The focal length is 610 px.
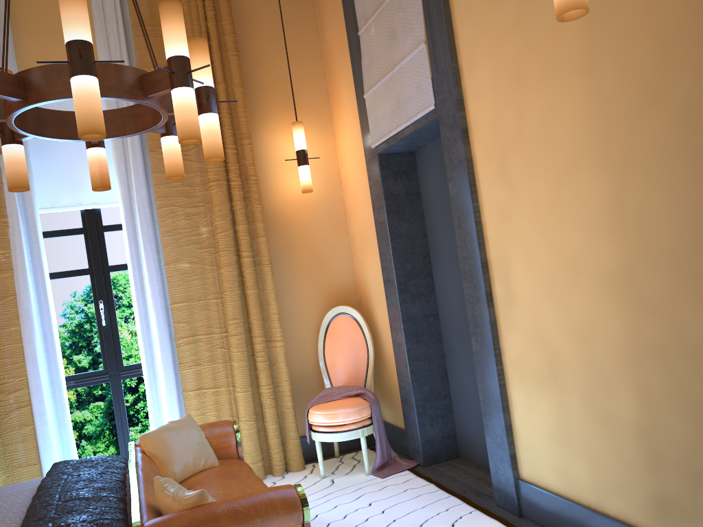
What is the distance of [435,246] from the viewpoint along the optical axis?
4.16 meters

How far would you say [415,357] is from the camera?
4.16 meters

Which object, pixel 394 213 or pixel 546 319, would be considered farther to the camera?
pixel 394 213

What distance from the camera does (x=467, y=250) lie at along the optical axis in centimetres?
325

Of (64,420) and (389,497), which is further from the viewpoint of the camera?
(64,420)

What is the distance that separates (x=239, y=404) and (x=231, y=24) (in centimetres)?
276

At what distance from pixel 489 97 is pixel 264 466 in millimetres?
2997

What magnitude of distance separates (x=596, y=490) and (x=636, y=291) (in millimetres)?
937

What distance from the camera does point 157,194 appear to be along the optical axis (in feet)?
14.0

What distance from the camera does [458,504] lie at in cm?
341

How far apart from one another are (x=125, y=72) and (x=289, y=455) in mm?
3011

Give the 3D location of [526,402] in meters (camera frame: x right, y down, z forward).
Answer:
(0.87, 0.62, 3.01)

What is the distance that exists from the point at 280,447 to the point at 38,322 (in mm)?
1849

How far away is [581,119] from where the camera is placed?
241cm

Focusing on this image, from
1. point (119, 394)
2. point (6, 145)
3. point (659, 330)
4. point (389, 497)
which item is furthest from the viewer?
point (119, 394)

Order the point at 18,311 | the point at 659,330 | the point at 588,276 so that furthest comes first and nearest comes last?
1. the point at 18,311
2. the point at 588,276
3. the point at 659,330

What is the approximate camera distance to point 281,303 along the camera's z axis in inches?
184

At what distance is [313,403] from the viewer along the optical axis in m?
4.29

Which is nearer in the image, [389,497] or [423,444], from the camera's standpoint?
[389,497]

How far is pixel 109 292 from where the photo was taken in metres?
4.49

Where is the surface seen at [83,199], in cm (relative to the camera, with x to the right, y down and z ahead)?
(-195, -56, 443)

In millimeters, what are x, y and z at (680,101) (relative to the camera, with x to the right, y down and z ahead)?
(1077, -574, 1996)

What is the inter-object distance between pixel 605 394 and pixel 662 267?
63 cm
